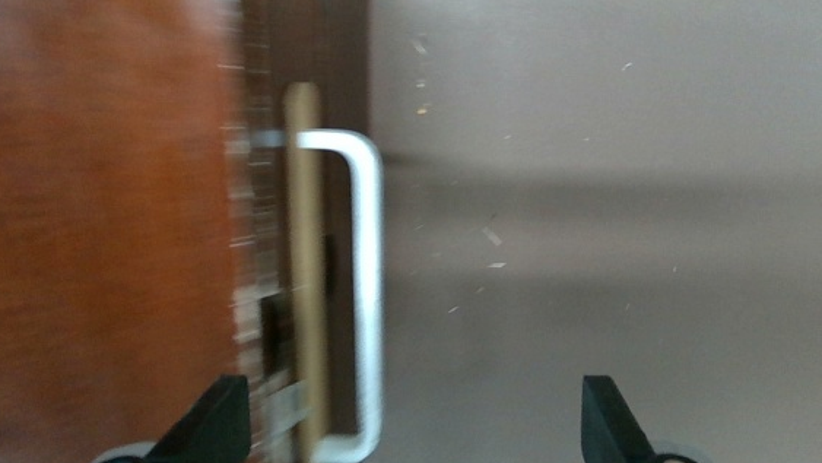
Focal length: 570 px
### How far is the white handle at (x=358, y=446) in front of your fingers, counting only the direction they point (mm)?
96

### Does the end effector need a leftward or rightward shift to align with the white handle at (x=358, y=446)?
left

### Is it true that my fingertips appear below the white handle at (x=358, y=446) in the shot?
no

